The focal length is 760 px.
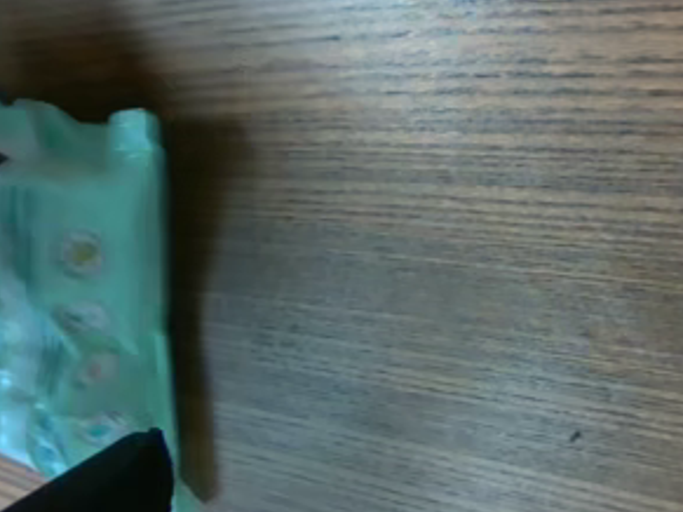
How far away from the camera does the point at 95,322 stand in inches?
7.82

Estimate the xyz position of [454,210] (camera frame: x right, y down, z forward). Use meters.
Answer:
(0.023, -0.009, 0.154)

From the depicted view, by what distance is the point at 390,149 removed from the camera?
15.7 cm

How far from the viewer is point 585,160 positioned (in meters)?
0.134

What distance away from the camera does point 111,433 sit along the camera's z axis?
216 mm

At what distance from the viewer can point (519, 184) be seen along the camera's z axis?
0.469 feet

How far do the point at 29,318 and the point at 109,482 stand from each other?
12.6cm

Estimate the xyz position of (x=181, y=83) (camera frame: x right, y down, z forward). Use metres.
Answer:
(-0.036, -0.041, 0.184)

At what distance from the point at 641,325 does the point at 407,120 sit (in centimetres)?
6.1

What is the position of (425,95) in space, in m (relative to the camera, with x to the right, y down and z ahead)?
(0.017, -0.032, 0.148)

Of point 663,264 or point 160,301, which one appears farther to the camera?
point 160,301

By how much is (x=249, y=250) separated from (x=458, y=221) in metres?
0.059

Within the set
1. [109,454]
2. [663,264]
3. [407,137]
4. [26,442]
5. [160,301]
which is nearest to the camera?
[109,454]

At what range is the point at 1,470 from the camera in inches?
12.00

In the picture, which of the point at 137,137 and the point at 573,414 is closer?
the point at 573,414

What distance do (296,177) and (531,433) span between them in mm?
76

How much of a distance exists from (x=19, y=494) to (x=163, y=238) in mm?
158

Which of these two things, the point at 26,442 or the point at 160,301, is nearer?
the point at 160,301

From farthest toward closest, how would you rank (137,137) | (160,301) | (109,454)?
(160,301), (137,137), (109,454)

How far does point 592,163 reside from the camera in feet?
0.436

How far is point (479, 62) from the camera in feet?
0.455

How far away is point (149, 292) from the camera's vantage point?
0.199 meters
